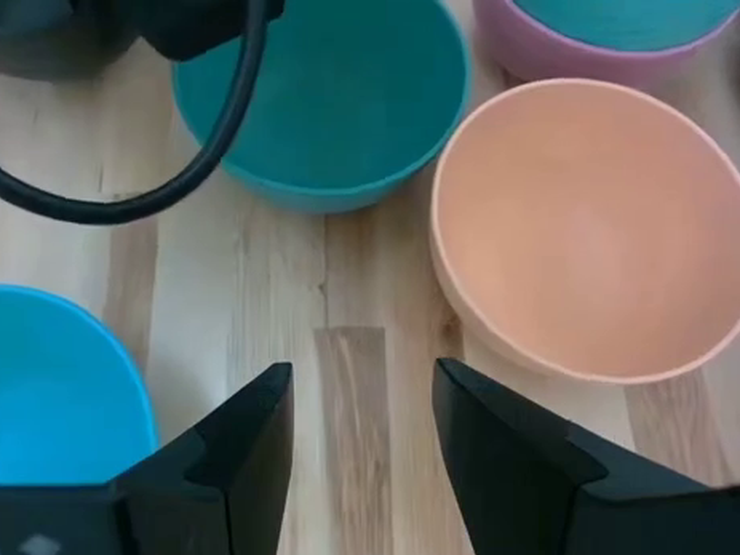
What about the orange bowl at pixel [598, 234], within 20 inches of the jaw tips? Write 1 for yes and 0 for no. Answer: 1
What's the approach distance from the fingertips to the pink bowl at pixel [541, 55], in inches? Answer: 8.5 inches.
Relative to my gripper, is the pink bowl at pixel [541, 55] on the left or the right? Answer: Right.
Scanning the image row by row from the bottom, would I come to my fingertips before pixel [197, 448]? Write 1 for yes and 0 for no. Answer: 0.
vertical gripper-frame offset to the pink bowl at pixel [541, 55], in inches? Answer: 3.2 inches up.
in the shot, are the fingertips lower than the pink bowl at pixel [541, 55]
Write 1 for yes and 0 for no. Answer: 1.
